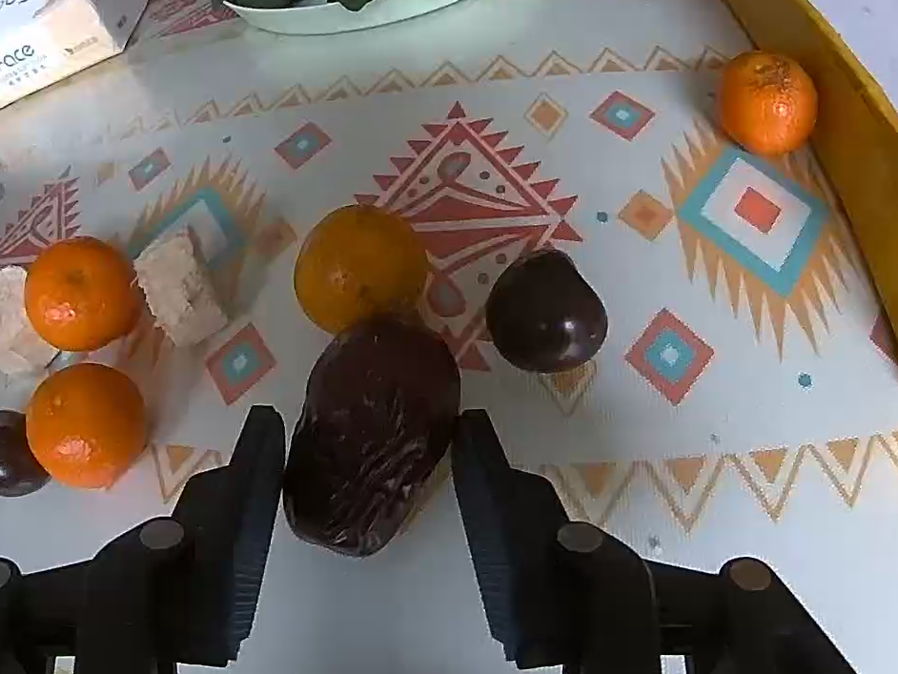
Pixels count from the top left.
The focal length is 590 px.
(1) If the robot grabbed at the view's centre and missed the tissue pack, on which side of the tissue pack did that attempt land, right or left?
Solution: right
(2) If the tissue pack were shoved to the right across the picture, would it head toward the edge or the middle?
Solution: the middle
